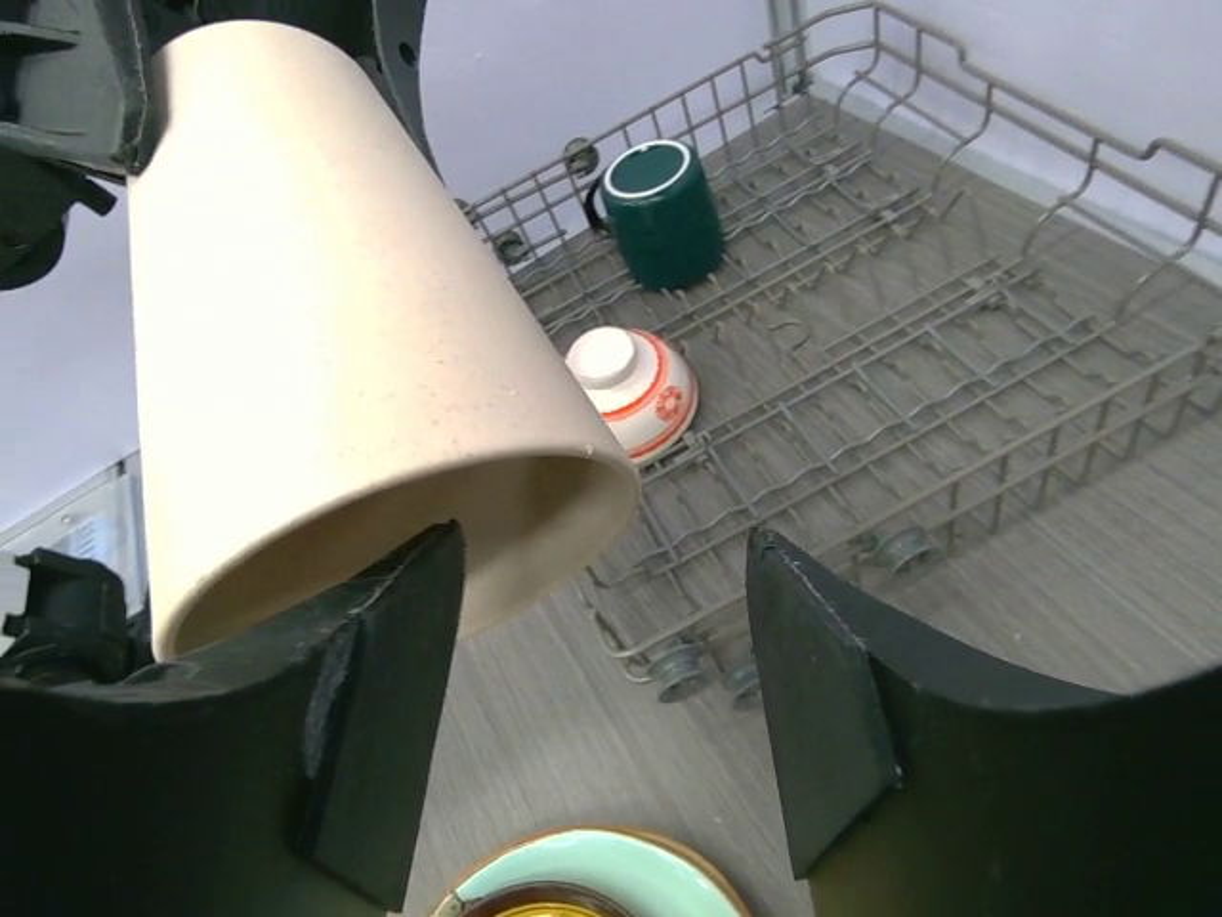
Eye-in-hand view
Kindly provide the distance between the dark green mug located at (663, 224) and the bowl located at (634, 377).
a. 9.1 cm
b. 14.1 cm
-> b
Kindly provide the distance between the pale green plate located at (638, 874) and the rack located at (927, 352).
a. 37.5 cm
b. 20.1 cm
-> a
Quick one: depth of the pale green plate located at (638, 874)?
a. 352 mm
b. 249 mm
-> a
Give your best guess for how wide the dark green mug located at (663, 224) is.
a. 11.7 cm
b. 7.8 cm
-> a
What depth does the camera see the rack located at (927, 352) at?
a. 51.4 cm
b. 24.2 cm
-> a
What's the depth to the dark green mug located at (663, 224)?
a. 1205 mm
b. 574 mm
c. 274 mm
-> b
